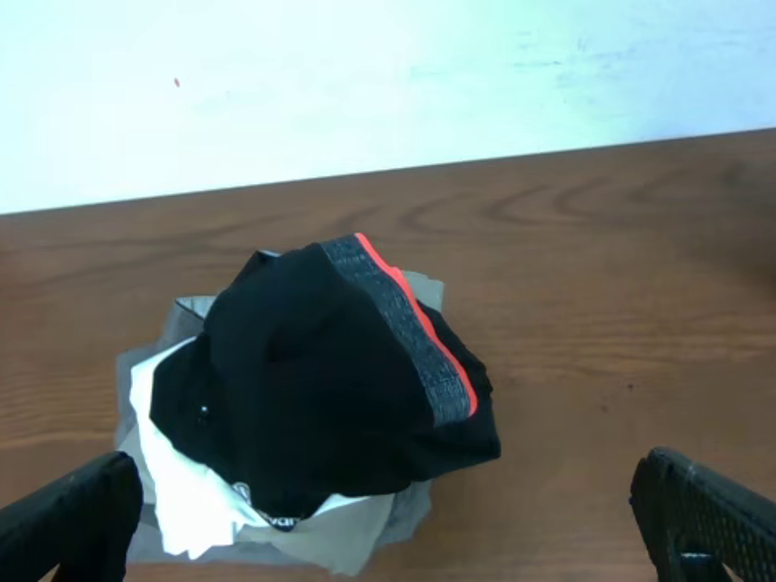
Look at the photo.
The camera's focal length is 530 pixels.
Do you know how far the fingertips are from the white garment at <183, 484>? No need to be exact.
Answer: 14 inches.
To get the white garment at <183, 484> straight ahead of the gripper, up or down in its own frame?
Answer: Down.
